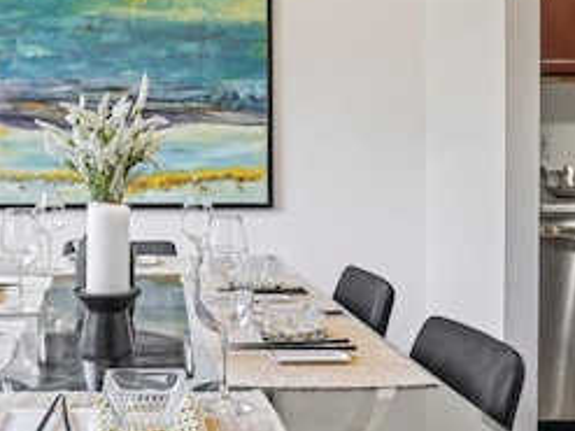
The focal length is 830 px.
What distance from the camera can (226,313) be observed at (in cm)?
156

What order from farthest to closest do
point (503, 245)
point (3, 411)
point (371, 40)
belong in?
point (371, 40) → point (503, 245) → point (3, 411)

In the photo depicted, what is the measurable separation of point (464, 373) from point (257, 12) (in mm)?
2482

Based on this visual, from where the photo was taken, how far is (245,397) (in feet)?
4.63

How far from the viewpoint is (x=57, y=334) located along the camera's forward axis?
1.77m

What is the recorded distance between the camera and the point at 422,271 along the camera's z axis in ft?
13.4

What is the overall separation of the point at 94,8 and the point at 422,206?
1.78 meters

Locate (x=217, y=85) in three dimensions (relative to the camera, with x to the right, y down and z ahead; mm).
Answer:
(-326, -600, 3824)

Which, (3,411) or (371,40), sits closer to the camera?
(3,411)

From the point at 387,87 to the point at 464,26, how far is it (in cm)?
50

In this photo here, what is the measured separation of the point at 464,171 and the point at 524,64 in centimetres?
55

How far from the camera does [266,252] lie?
392 cm

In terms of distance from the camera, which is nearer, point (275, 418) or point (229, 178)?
point (275, 418)

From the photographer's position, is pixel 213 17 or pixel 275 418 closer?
pixel 275 418

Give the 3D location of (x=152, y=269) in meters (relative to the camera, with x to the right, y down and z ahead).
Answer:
(-0.45, 0.18, 2.72)

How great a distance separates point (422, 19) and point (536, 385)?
5.54 feet

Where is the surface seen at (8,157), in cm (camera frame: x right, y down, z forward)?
(-127, -26, 364)

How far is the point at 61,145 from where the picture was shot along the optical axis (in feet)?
5.60

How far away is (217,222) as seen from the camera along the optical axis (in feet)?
6.90

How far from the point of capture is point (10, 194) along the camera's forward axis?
12.0ft

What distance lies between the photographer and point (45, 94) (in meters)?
3.65

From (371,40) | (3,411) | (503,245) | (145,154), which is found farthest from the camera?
(371,40)

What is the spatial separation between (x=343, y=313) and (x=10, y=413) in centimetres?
105
